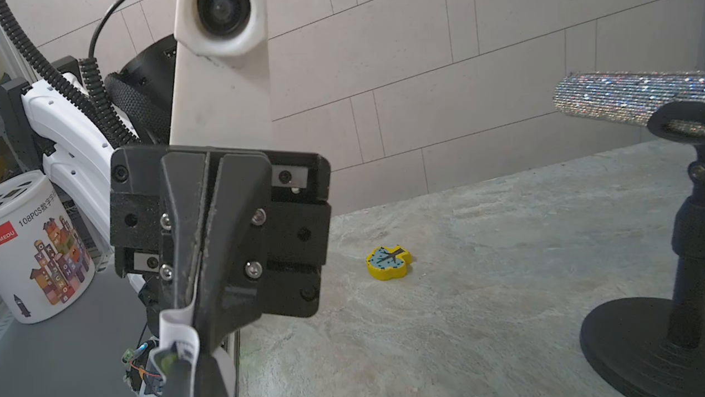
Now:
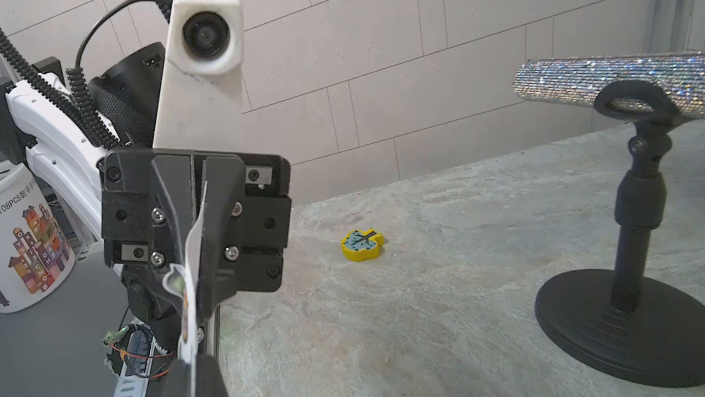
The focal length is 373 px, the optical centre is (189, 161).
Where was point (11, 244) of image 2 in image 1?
[32, 256]
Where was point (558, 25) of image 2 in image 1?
[602, 28]
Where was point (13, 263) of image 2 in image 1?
[34, 275]
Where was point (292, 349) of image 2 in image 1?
[315, 373]
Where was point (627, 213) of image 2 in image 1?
[687, 244]
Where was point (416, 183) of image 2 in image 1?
[446, 197]
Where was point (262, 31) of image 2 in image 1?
[283, 40]
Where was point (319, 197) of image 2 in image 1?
[343, 210]
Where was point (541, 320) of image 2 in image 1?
[587, 352]
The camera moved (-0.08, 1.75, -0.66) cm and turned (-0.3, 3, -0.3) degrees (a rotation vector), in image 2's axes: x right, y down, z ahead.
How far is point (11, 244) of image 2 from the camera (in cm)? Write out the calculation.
In image 1: (32, 256)
Lens distortion: small, but non-square pixels can throw off triangulation
Depth by eye ≈ 66.5 cm
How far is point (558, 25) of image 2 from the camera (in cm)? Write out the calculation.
In image 1: (602, 28)
Lens distortion: small, but non-square pixels can throw off triangulation
Depth by eye ≈ 58.2 cm
